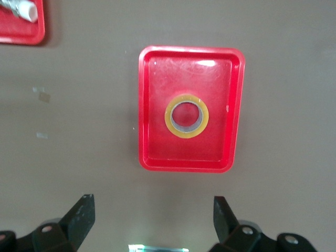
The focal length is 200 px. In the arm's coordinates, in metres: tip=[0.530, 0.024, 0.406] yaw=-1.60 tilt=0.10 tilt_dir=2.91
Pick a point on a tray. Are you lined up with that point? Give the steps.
Tray: at (149, 157)
Where the gripper would land: (166, 120)
Error right in the picture ~ -0.053 m
Error up in the picture ~ -0.119 m
Picture right, in the arm's axes = (cos(yaw), sin(yaw)) = (cos(-1.60), sin(-1.60)) = (-0.029, -1.000)
Picture up, in the arm's axes = (-sin(yaw), cos(yaw)) = (1.000, -0.029)
Move = error right * picture right + error up * picture up = -0.053 * (-0.029, -1.000) + (-0.119) * (1.000, -0.029) = (-0.117, 0.056) m
Goal = tip + move = (0.530, 0.024) + (-0.117, 0.056) = (0.413, 0.080) m
Distance to move = sqrt((-0.117)**2 + 0.056**2) = 0.130 m
Lined up (within 0.02 m)? 0.130 >= 0.02, so no
